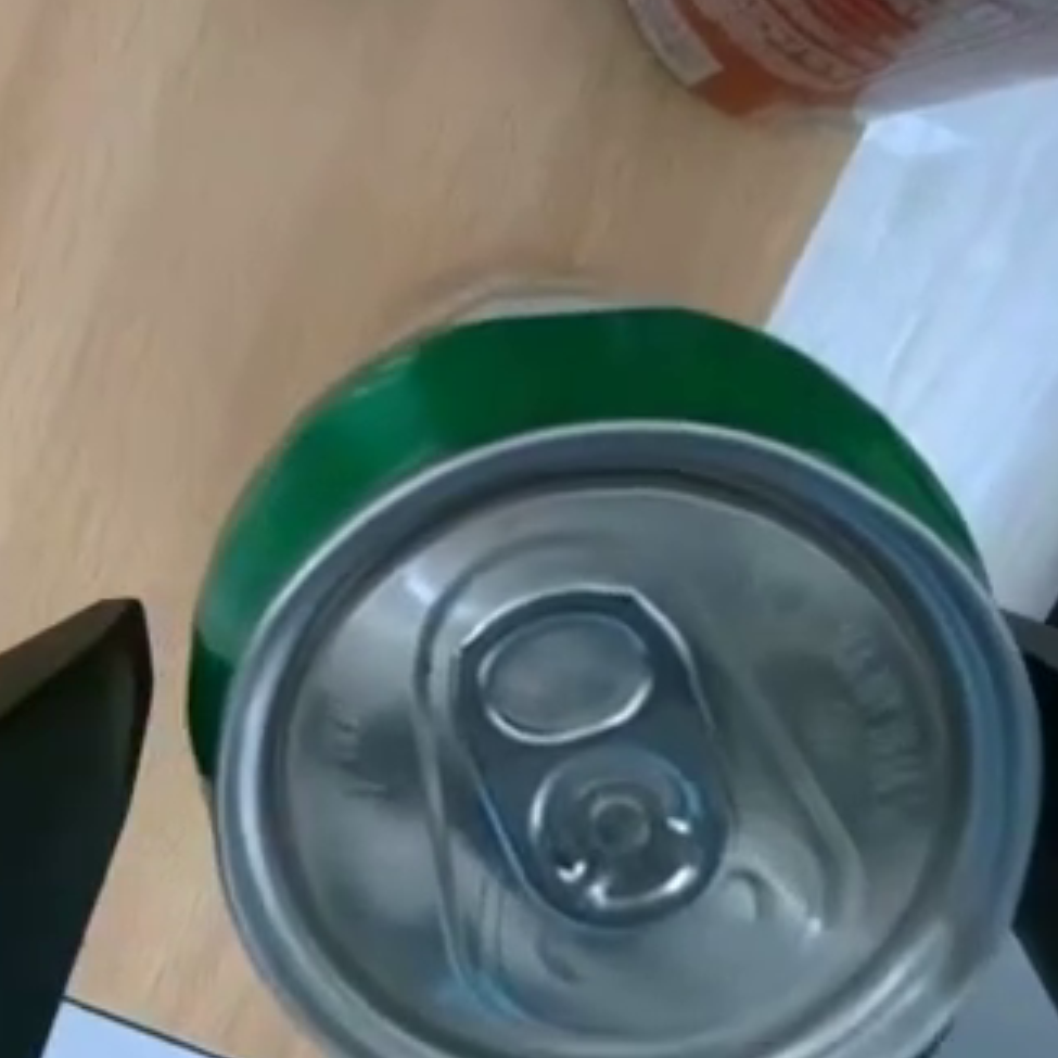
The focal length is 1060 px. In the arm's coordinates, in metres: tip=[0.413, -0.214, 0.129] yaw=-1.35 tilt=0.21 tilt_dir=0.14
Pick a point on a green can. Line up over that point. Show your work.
Green can: at (620, 753)
Spot straight below the gripper: (517, 664)
Offset right in the image: about 0.004 m
Offset up in the image: about 0.003 m
Image right, in the arm's axes = (cos(yaw), sin(yaw)) = (cos(-1.35), sin(-1.35)) = (0.219, -0.976)
Image up, in the arm's axes = (-sin(yaw), cos(yaw)) = (0.976, 0.219)
Move = offset right * image right + offset up * image up = 0.004 * (0.219, -0.976) + 0.003 * (0.976, 0.219) = (0.004, -0.003) m
New position = tip + move = (0.413, -0.214) + (0.004, -0.003) = (0.417, -0.217) m
Length of the move = sqrt(0.004^2 + (-0.003)^2) = 0.005 m
Lined up to begin with (within 0.02 m)? 0.005 < 0.02, so yes
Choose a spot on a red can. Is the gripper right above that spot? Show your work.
Red can: at (870, 4)
Spot straight below the gripper: (517, 664)
Offset right in the image: about 0.036 m
Offset up in the image: about 0.067 m
Image right, in the arm's axes = (cos(yaw), sin(yaw)) = (cos(-1.35), sin(-1.35)) = (0.219, -0.976)
Image up, in the arm's axes = (-sin(yaw), cos(yaw)) = (0.976, 0.219)
Move = offset right * image right + offset up * image up = 0.036 * (0.219, -0.976) + 0.067 * (0.976, 0.219) = (0.073, -0.020) m
New position = tip + move = (0.413, -0.214) + (0.073, -0.020) = (0.486, -0.234) m
Length of the move = sqrt(0.073^2 + (-0.020)^2) = 0.076 m
Lined up (within 0.02 m)? 0.076 >= 0.02, so no
